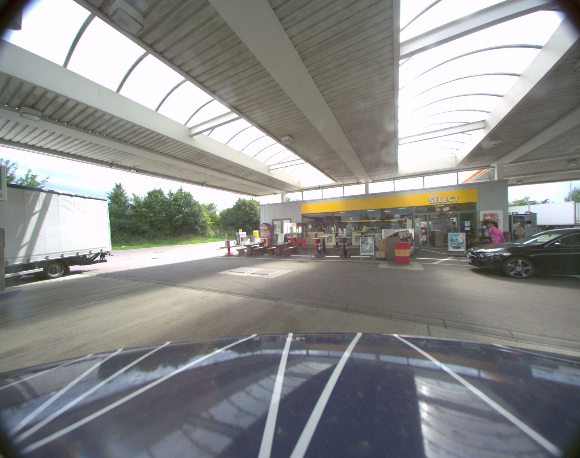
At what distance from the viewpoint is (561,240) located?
5656 millimetres

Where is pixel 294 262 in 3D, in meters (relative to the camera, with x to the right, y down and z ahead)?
(0.17, 1.74, 11.41)

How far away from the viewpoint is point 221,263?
11761 millimetres

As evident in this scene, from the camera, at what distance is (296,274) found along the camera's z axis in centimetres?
810

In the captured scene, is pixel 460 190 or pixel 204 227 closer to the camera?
pixel 460 190

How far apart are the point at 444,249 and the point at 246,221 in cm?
3584

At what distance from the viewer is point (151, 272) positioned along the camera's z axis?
31.7 ft

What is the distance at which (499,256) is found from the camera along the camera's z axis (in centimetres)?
617

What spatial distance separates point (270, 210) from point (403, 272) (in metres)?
12.8

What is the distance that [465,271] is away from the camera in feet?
25.2

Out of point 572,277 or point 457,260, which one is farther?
point 457,260

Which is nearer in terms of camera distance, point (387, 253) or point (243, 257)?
point (387, 253)

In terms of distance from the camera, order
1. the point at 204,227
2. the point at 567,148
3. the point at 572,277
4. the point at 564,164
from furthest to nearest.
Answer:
the point at 204,227, the point at 564,164, the point at 567,148, the point at 572,277

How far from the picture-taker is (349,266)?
932 cm

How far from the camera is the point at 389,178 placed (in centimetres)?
1421

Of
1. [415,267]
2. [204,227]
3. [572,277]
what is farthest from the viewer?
[204,227]

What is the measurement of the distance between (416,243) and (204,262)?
13355 mm

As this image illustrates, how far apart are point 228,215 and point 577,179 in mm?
44160

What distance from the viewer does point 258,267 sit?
10073 millimetres

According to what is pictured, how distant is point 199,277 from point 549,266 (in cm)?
1092

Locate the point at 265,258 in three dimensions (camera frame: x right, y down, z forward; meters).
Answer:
(-1.65, 1.77, 13.02)

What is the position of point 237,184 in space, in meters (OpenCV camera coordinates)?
(-3.82, -3.29, 14.37)

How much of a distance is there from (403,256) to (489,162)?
8.17m
